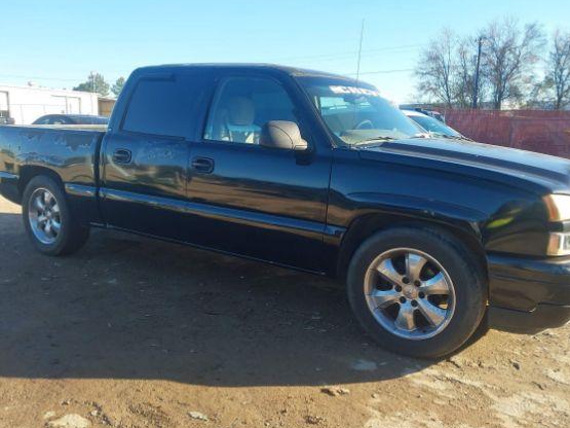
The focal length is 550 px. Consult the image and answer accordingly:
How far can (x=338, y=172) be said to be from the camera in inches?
144

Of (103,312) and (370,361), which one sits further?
(103,312)

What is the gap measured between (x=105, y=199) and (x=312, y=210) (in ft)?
7.33

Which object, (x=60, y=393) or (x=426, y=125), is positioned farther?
(x=426, y=125)

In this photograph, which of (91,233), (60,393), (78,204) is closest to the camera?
(60,393)

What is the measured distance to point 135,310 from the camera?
427cm

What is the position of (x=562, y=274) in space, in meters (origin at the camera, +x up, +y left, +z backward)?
(-0.34, -1.55, -3.01)

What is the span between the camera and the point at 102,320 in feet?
13.3

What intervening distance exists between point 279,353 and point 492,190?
5.49 ft

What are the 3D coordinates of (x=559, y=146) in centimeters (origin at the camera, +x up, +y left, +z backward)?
(263, -1073, -2114)

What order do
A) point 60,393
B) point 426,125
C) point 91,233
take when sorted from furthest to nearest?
point 426,125
point 91,233
point 60,393

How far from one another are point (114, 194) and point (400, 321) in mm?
2825

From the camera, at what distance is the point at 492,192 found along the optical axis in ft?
10.3

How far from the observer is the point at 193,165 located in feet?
14.3

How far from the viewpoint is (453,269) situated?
10.6 feet

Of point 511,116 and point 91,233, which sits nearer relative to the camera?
point 91,233

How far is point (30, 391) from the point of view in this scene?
10.1ft

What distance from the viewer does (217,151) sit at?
4246mm

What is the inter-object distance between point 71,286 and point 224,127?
1.98 metres

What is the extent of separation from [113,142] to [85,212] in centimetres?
82

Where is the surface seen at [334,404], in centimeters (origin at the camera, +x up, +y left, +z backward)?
(-104, -27, -295)

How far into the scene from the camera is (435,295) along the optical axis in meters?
3.43

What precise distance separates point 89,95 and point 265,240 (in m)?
61.4
